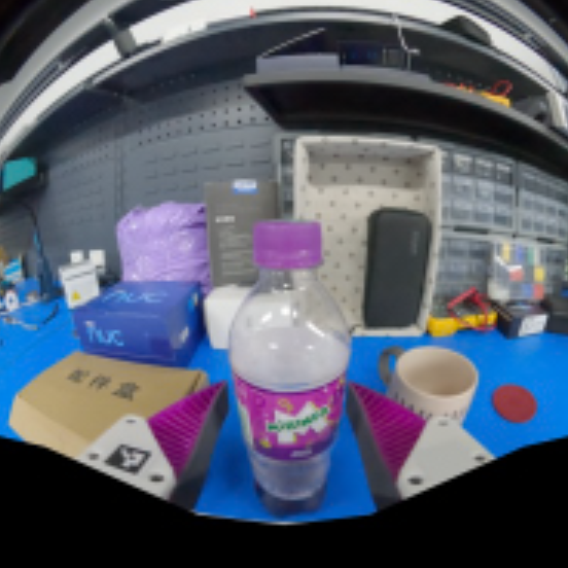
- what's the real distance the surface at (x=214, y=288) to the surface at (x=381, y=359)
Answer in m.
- Straight line: 0.315m.
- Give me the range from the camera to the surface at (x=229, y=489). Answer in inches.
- Roughly 7.8in.
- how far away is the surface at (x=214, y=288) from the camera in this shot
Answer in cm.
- It's 48.7cm away.
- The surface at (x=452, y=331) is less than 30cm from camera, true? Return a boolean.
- false
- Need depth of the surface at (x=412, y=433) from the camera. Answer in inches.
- Roughly 3.5in.
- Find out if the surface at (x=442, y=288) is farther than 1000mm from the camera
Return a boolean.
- false
